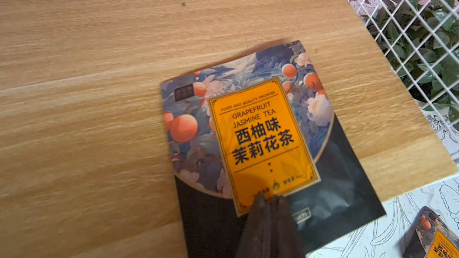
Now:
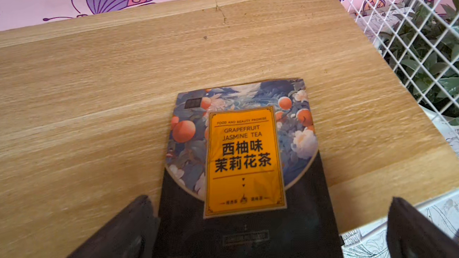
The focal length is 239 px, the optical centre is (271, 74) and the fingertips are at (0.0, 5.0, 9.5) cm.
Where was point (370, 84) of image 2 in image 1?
[361, 68]
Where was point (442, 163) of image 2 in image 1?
[429, 153]
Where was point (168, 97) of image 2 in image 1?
[138, 69]
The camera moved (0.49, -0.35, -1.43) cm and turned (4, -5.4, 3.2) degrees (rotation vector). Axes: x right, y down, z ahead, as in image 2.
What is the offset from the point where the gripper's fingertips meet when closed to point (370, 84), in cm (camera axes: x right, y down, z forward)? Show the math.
In image 1: (361, 68)
Lens distortion: small
With the camera's turn undone = (361, 68) rotated by (-4, 5.4, -3.2) degrees = (388, 79)
Shift in x = 388 - 370 = 18 px
Pixels from centre = 388 - 271 = 117 px
Depth = (focal length * move right - pixels from centre * move ahead) / shift = (239 * 0.49 - 117 * (-1.43)) / 18 = (117.11 - (-167.31)) / 18 = 284.42 / 18 = 15.8 cm
Right of the camera = (x - centre x) * depth / focal length = (370 - 271) * 15.8 / 239 = 6.5 cm
Down from the camera = (y - centre y) * depth / focal length = (84 - 74) * 15.8 / 239 = 0.7 cm
Offset = (right, down, depth) - fingertips = (6.5, 0.7, 15.8) - (0.0, 5.0, 9.5) = (6.5, -4.3, 6.3) cm
Between the fingers? no
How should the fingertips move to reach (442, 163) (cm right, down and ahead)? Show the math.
In image 1: (429, 153)
Lens distortion: small
With the camera's turn undone = (429, 153) rotated by (-4, 5.4, -3.2) degrees = (474, 168)
Shift in x = 474 - 442 = 32 px
Pixels from centre = 474 - 271 = 203 px
Depth = (focal length * move right - pixels from centre * move ahead) / shift = (239 * 0.49 - 203 * (-1.43)) / 32 = (117.11 - (-290.29)) / 32 = 407.4 / 32 = 12.7 cm
Right of the camera: about 9.2 cm
Down from the camera: about 4.4 cm
Offset = (right, down, depth) - fingertips = (9.2, 4.4, 12.7) - (0.0, 5.0, 9.5) = (9.2, -0.6, 3.2) cm
Between the fingers? no
